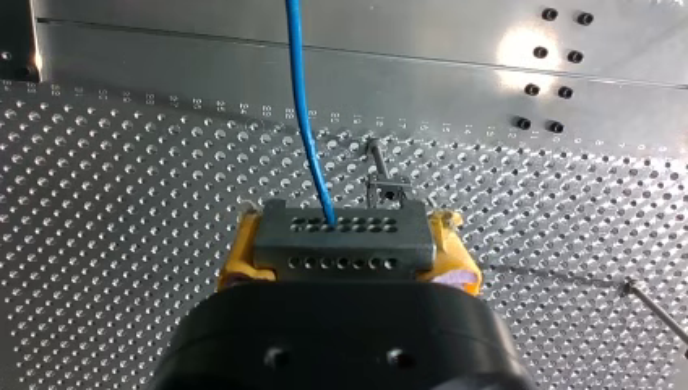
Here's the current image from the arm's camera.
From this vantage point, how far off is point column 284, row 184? 47.2 centimetres
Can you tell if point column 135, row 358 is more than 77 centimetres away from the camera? no
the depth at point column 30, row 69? 42.8 centimetres
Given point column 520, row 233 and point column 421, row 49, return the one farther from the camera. point column 520, row 233
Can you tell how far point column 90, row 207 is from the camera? 47.6 centimetres
